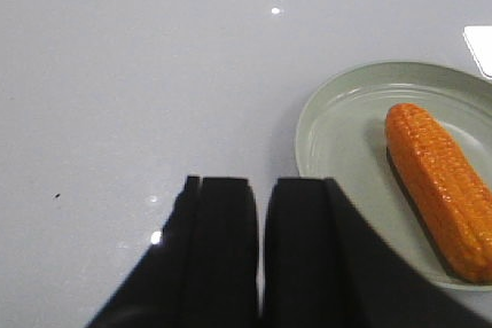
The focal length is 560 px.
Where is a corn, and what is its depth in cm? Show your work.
Position in the image: (473, 231)
Endpoints: (419, 212), (476, 174)
Apparent size = sqrt((476 - 419)^2 + (212 - 174)^2) = 69 px
Real size: about 4.4 cm
Depth = focal length * real size / apparent size = 560 * 4.4 / 69 = 35.7 cm
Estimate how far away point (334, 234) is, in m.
0.094
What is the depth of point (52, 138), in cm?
42.3
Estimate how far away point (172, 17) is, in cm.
54.0
